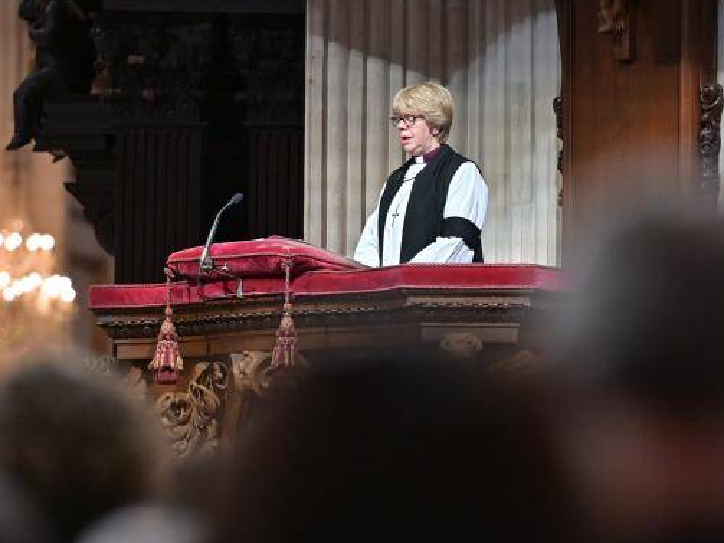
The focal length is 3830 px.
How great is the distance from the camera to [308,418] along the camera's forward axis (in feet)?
9.02

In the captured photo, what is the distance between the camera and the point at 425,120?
1316 cm

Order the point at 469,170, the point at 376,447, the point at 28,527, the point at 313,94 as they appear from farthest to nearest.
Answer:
1. the point at 313,94
2. the point at 469,170
3. the point at 28,527
4. the point at 376,447

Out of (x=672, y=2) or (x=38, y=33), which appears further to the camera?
(x=38, y=33)

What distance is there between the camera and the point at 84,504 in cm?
367

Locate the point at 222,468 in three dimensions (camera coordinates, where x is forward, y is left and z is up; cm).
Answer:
(292, 11, -15)

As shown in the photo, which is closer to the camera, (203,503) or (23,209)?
(203,503)

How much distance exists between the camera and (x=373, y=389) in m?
2.75

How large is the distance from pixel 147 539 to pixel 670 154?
38.1 feet

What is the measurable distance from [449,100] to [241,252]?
76.6 inches

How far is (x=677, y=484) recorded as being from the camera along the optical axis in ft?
9.71

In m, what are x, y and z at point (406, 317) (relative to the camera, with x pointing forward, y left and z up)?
(10.81, -0.13, -0.13)

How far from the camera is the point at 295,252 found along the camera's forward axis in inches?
441

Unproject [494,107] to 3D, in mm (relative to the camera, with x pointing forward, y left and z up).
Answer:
(17363, -601, 745)

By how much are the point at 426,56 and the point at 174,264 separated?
5.95 meters

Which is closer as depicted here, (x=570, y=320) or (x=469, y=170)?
(x=570, y=320)

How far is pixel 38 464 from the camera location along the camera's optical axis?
3.67 metres

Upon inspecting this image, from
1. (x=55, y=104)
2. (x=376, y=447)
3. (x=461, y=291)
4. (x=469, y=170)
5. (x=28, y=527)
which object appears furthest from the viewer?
(x=55, y=104)

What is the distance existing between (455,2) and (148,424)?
1400 cm

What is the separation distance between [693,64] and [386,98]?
311 centimetres

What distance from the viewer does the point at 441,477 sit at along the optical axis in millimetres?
2732

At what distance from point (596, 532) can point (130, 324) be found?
948 cm

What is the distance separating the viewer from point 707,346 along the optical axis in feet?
9.42
